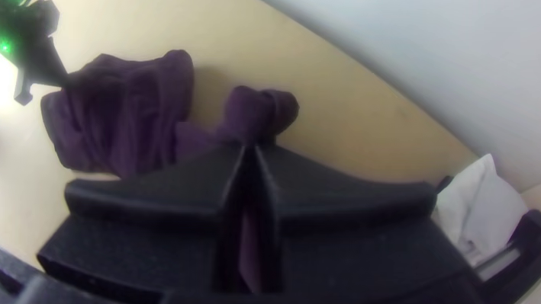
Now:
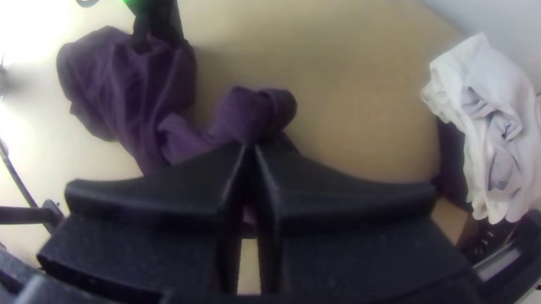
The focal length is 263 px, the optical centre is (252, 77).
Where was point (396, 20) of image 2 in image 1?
[401, 139]
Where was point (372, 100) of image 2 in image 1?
hidden
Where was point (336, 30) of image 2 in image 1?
[335, 154]
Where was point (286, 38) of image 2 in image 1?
hidden
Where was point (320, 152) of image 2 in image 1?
hidden
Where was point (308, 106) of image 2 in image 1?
hidden
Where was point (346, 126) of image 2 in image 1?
hidden
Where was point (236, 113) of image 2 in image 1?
on the gripper
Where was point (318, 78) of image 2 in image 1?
hidden
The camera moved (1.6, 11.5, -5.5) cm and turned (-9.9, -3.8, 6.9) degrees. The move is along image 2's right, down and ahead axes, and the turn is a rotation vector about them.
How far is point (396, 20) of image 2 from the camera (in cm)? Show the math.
Match in image 1: (401, 139)
Lens distortion: too large to triangulate
Estimated depth ≈ 44.2 cm
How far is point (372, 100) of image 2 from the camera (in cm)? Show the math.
Match in image 1: hidden, so can't triangulate
Estimated depth ≈ 38.1 cm
